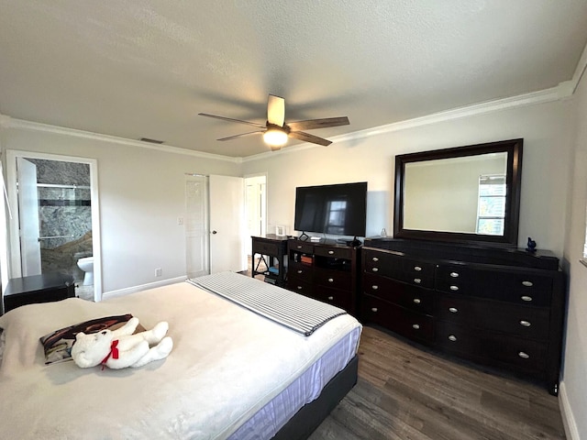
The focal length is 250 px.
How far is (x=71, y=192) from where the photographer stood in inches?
154

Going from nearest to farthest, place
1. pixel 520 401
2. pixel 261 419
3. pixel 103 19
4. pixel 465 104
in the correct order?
pixel 261 419 → pixel 103 19 → pixel 520 401 → pixel 465 104

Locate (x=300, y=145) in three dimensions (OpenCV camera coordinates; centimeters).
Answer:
(11, -124, 416)

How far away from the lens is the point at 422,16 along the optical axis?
4.53ft

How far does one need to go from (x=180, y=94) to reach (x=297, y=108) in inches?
44.5

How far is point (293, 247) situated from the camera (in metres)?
3.75

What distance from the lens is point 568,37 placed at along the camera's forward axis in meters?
1.53

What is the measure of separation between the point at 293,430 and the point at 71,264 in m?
4.78

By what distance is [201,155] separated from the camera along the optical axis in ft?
15.7

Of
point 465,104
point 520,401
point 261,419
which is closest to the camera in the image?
point 261,419

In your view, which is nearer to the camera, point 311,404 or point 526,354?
point 311,404

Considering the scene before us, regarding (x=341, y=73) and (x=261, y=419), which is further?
(x=341, y=73)

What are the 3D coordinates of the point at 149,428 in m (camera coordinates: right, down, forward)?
(-0.51, 0.74, 0.89)

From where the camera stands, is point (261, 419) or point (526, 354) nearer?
point (261, 419)

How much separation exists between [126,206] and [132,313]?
9.04 feet

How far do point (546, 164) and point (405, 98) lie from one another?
1378mm

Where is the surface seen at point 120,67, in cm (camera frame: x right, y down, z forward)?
(-130, -114, 188)

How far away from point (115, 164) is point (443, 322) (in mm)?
4738

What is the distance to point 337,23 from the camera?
143 cm

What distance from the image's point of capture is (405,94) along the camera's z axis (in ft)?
7.66

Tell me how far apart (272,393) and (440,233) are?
95.3 inches

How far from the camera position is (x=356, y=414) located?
1.76 meters

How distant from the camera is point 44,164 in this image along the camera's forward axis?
3.56m
